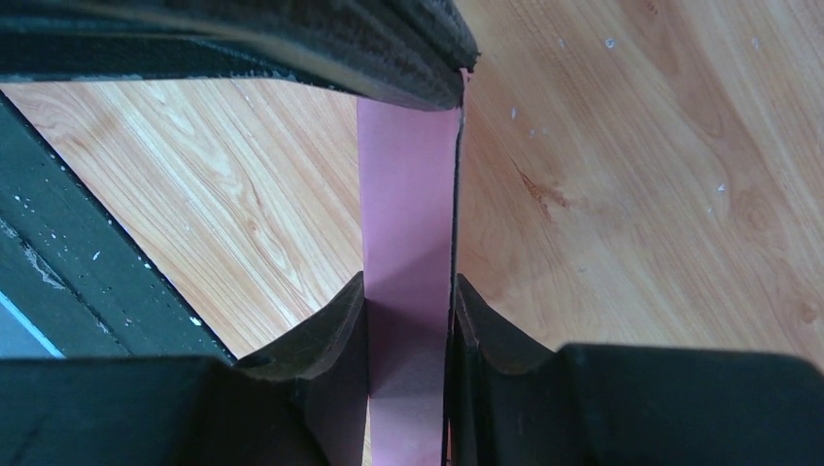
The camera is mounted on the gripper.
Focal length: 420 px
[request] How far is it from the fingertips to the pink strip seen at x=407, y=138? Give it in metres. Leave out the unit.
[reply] 0.069
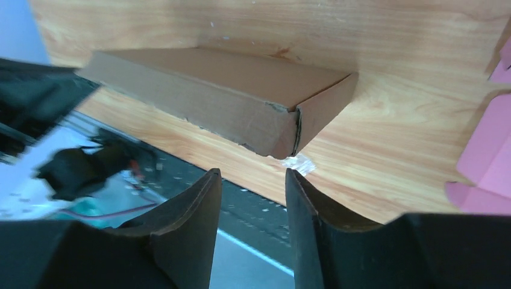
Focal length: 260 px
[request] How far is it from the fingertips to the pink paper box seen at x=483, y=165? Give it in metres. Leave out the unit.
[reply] 0.202
